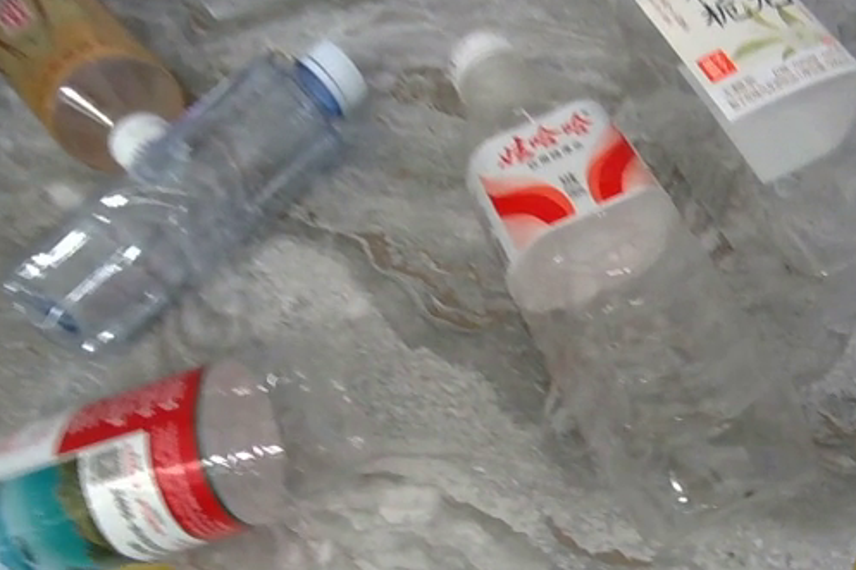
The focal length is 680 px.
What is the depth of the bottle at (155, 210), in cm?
29.9
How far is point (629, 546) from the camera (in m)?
0.24
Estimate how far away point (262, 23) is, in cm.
39.8
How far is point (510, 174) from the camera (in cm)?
24.3
